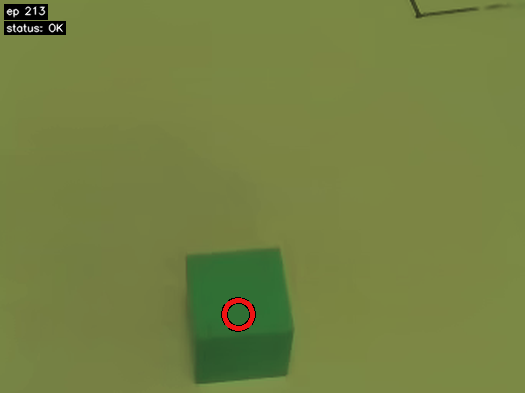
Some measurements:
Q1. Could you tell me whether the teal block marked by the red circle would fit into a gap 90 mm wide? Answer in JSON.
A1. {"answer": true}

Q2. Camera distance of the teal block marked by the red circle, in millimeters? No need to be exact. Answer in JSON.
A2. {"answer_mm": 328}

